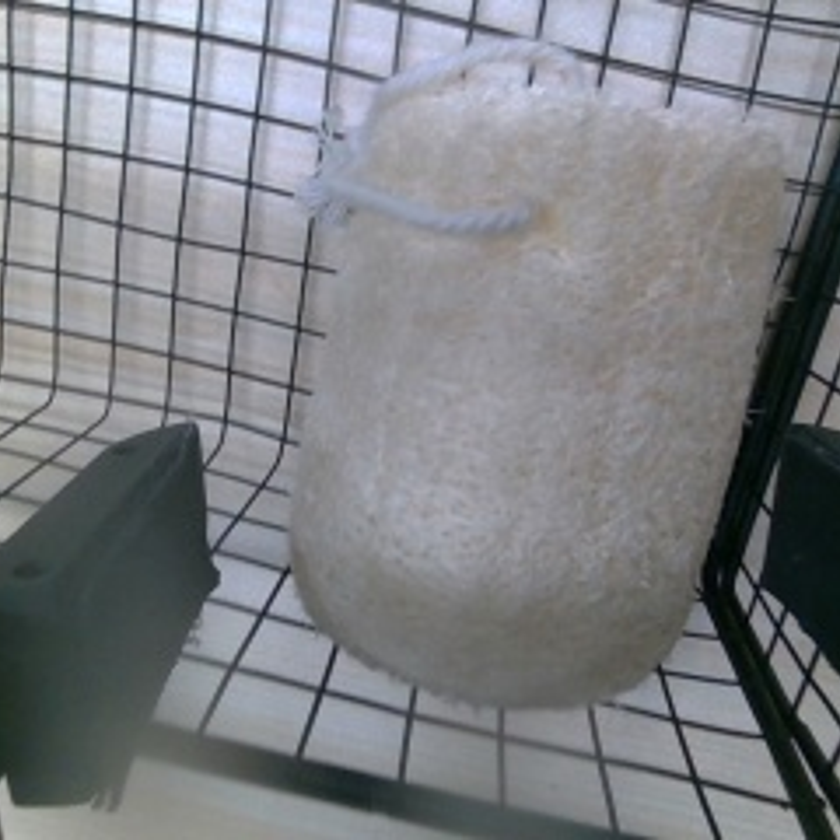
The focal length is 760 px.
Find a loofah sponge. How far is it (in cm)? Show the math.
Pixel: (519, 432)
Edges: (475, 701), (559, 84)
Apparent size = √((559 - 475)² + (701 - 84)²) = 623 px
Real size ≈ 7.6 cm
Depth = focal length × real size / apparent size = 760 × 7.6 / 623 = 9.3 cm
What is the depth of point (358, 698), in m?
0.182
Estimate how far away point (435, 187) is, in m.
0.091
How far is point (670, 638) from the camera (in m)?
0.105
